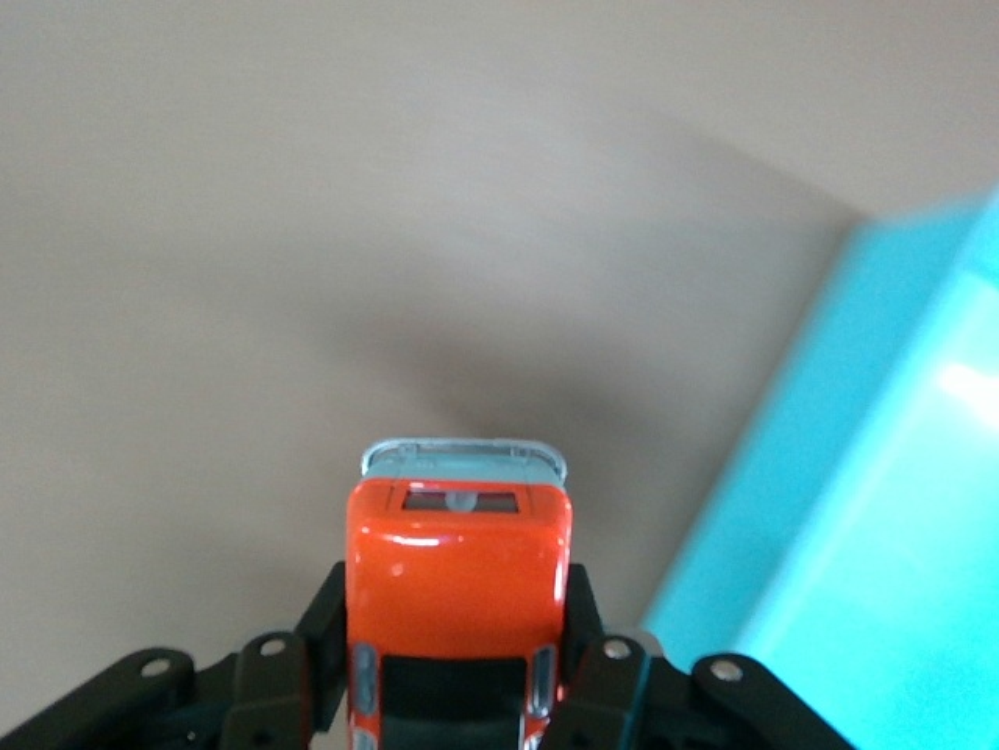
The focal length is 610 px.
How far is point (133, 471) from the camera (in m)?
0.32
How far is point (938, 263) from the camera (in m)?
0.23
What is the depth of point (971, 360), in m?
0.30
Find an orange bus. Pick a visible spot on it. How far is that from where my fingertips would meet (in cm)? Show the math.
Where the fingertips would meet: pixel (463, 597), depth ≈ 16.4 cm
Orange bus: pixel (459, 524), depth ≈ 12.4 cm
Forward = object depth − fingertip depth = 12.4 − 16.4 = -4.0 cm
Right of the fingertips ≈ 0.2 cm
Down from the fingertips ≈ -3.0 cm
Distance = √(forward² + right² + down²) = √((-4.0)² + 0.2² + (-3.0)²) = 5.0 cm
